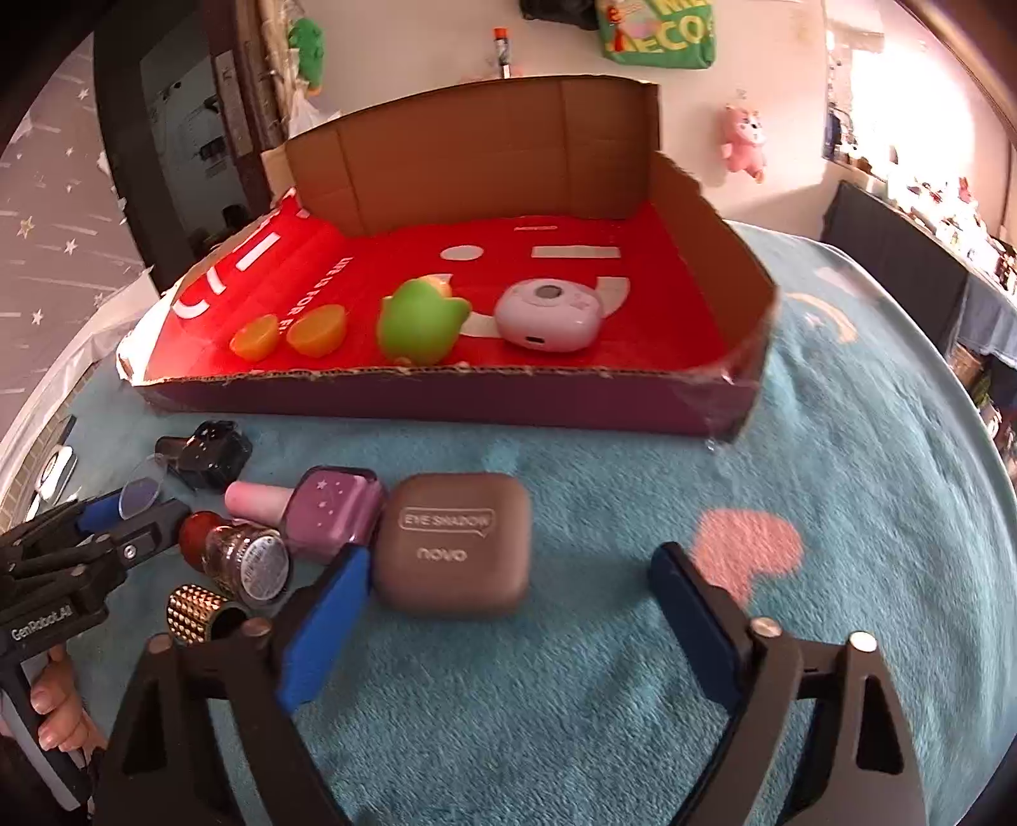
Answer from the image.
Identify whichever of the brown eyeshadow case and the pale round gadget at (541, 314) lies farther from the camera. the pale round gadget
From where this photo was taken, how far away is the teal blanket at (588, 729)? about 8.5 centimeters
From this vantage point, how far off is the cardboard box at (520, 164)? about 27.4 centimeters
